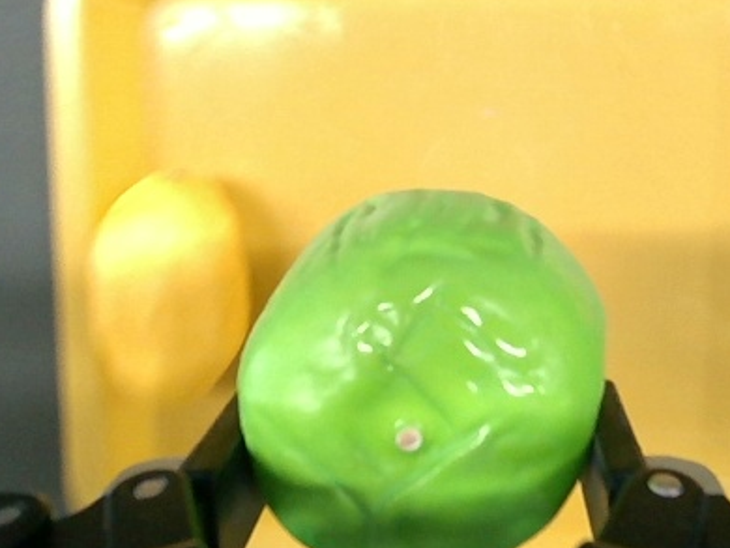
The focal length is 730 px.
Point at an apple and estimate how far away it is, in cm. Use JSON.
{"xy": [422, 378], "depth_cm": 12.6}
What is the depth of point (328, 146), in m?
0.304
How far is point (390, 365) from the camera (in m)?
0.126
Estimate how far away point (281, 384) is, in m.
0.129
